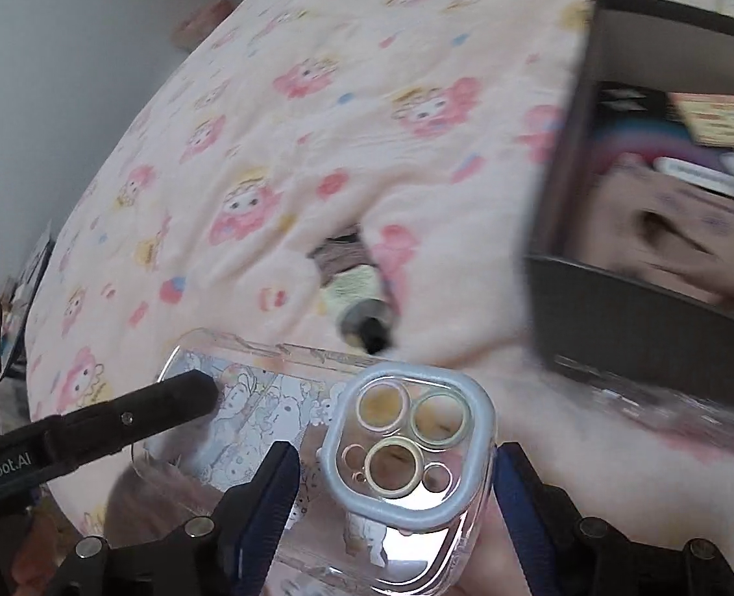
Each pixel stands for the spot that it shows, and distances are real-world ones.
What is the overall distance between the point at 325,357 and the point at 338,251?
0.492ft

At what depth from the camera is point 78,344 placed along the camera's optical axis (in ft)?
1.344

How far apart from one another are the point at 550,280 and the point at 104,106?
212.5cm

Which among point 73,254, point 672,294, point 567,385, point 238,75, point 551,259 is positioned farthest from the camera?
point 73,254

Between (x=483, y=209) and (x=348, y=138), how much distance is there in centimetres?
17.2

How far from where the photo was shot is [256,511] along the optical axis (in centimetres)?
8.0

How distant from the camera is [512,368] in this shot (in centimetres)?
18.2

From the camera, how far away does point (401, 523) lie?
0.305ft

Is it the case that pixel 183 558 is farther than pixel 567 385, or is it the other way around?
pixel 567 385

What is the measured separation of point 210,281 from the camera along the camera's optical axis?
338mm

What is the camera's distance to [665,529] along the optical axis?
0.378 ft

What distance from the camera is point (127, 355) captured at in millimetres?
359

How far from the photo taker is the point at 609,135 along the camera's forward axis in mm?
183

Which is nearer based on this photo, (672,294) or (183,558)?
(183,558)

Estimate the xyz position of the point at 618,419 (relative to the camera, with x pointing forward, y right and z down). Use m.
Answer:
(0.153, 0.116, 0.054)

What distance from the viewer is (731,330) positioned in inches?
3.00

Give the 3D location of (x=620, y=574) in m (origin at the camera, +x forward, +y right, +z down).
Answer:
(0.049, 0.046, 0.049)

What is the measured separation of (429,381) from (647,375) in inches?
3.80

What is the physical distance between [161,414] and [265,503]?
0.069 m

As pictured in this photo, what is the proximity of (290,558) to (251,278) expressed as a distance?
0.770 ft

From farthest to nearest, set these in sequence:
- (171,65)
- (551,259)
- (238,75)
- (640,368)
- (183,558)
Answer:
(171,65), (238,75), (640,368), (551,259), (183,558)

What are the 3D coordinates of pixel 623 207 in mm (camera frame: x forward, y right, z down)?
(154, 116, -45)
